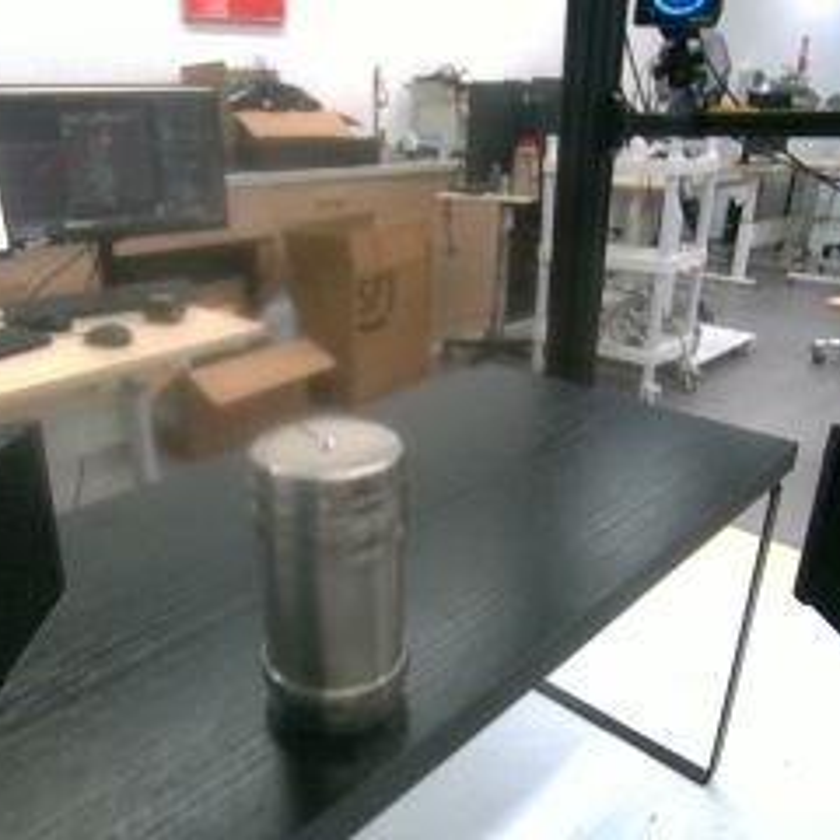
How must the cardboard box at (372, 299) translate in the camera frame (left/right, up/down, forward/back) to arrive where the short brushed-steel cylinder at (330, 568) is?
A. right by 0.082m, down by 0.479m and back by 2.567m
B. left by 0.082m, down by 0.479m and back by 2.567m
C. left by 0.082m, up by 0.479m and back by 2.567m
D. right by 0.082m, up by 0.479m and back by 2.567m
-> B. left by 0.082m, down by 0.479m and back by 2.567m
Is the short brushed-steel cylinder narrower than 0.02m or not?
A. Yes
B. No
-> B. No
